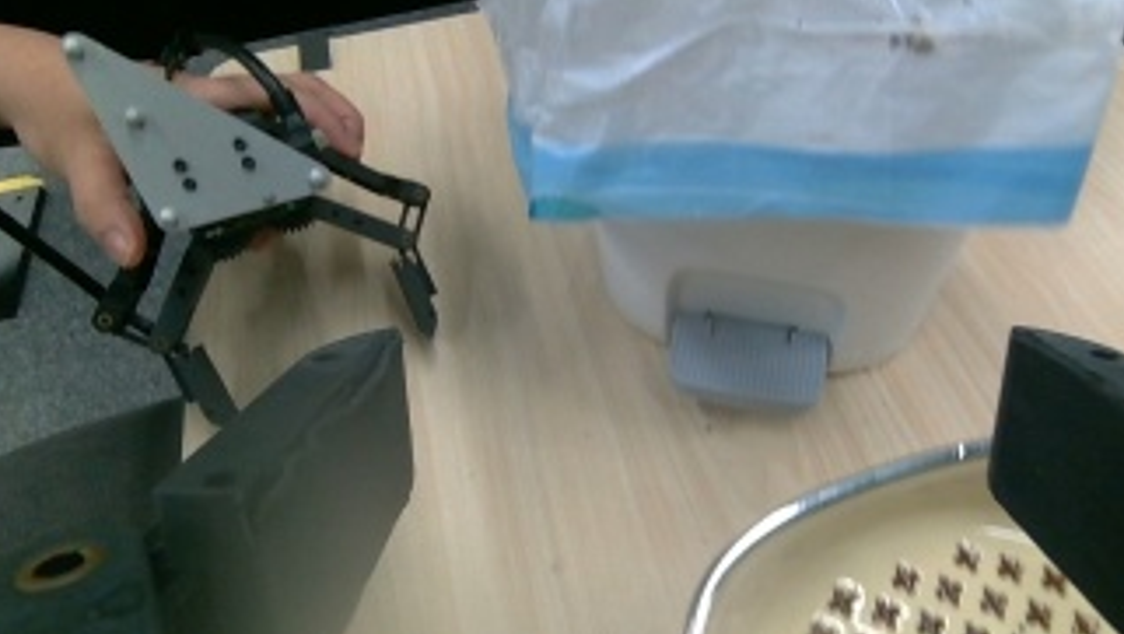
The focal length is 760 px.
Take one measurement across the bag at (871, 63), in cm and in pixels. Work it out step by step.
Actual size ~ 17.5 cm
Edge pixels: (505, 63), (1115, 63)
Size in the image = 1115 - 505 = 610 px
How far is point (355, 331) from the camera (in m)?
0.380
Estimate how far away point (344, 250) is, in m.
0.412
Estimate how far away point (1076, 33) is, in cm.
16.3
